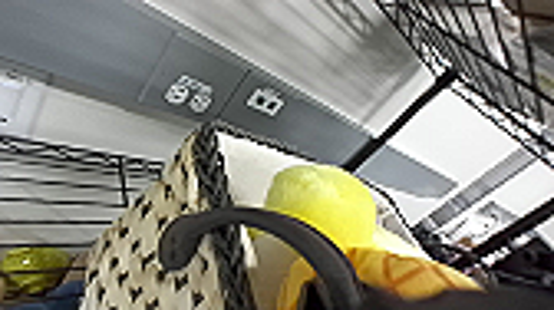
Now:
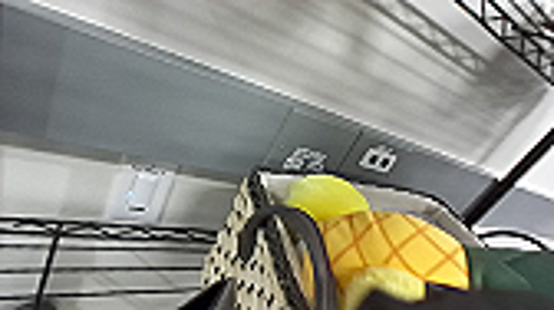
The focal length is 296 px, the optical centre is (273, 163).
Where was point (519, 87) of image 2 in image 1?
[399, 57]
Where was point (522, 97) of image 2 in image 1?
[401, 67]
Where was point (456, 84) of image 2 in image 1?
[345, 42]
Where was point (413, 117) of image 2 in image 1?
[305, 67]
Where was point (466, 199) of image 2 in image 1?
[346, 152]
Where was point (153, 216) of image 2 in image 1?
[19, 127]
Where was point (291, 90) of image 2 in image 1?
[177, 12]
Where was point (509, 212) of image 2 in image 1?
[381, 167]
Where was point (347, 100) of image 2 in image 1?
[241, 37]
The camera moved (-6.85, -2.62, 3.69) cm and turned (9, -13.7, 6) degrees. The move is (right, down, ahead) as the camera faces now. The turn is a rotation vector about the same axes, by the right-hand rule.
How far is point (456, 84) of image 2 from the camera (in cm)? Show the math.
In image 1: (345, 42)
Lens distortion: small
Corrected for the turn = (345, 42) rotated by (-9, 13.7, -6) degrees = (408, 75)
Disparity in x = 408 - 456 = -48 px
Pixels from centre = 408 - 273 = 135 px
Depth = (focal length × move right - pixels from centre × move ahead) / disparity = (296 × (-6.85) - 135 × 3.69) / (-48) = (-2027.6 - 498.15) / (-48) = -2525.75 / (-48) = 52.6 cm
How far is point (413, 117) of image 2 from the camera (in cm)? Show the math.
In image 1: (305, 67)
Lens distortion: small
Corrected for the turn = (305, 67) rotated by (-9, 13.7, -6) degrees = (369, 106)
Disparity in x = 369 - 413 = -44 px
Pixels from centre = 369 - 273 = 96 px
Depth = (focal length × move right - pixels from centre × move ahead) / disparity = (296 × (-6.85) - 96 × 3.69) / (-44) = (-2027.6 - 354.24) / (-44) = -2381.84 / (-44) = 54.1 cm
